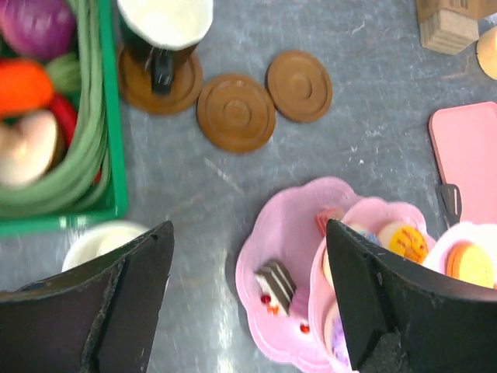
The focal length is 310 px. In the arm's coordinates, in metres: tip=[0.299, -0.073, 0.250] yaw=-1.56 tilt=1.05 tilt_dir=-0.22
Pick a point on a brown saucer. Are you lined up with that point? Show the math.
Brown saucer: pixel (299, 83)
Spot straight below the gripper: (177, 229)
Offset right in the picture ≈ 0.170 m
Offset up in the picture ≈ 0.213 m
Picture right, in the arm's axes = (cos(yaw), sin(yaw)) = (cos(-1.56), sin(-1.56)) = (0.011, -1.000)
Picture up, in the arm's axes = (-sin(yaw), cos(yaw)) = (1.000, 0.011)
Move = offset right × picture right + offset up × picture up = 0.170 × (0.011, -1.000) + 0.213 × (1.000, 0.011) = (0.215, -0.168) m
Goal = tip + move = (0.299, -0.073) + (0.215, -0.168) = (0.514, -0.241) m
Length of the move = √(0.215² + (-0.168)²) = 0.273 m
Lined up (within 0.02 m)? 0.273 ≥ 0.02, so no
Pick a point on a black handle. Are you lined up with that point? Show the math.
Black handle: pixel (163, 66)
Spot straight below the gripper: (177, 229)
Offset right in the picture ≈ -0.032 m
Offset up in the picture ≈ 0.148 m
Picture right, in the arm's axes = (cos(yaw), sin(yaw)) = (cos(-1.56), sin(-1.56)) = (0.011, -1.000)
Picture up, in the arm's axes = (-sin(yaw), cos(yaw)) = (1.000, 0.011)
Move = offset right × picture right + offset up × picture up = -0.032 × (0.011, -1.000) + 0.148 × (1.000, 0.011) = (0.148, 0.034) m
Goal = tip + move = (0.299, -0.073) + (0.148, 0.034) = (0.447, -0.039) m
Length of the move = √(0.148² + 0.034²) = 0.152 m
Lined up (within 0.02 m)? 0.152 ≥ 0.02, so no
